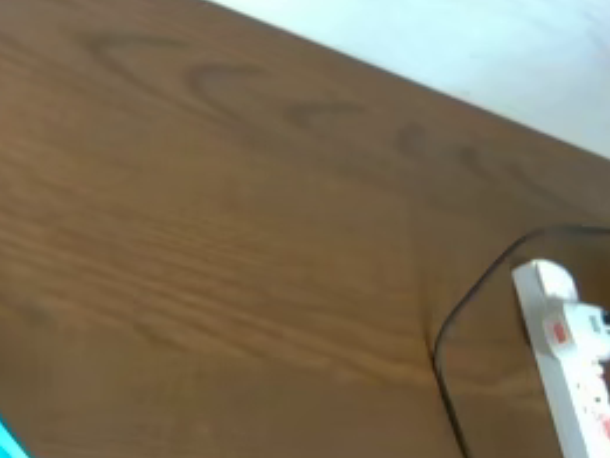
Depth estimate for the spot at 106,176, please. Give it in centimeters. 53.6 cm
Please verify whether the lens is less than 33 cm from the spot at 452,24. nope
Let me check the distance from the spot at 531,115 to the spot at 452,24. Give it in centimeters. 19.6 cm
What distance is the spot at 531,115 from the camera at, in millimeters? 934 mm
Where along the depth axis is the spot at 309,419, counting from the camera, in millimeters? 549 mm
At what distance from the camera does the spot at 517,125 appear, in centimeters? 94.0 cm
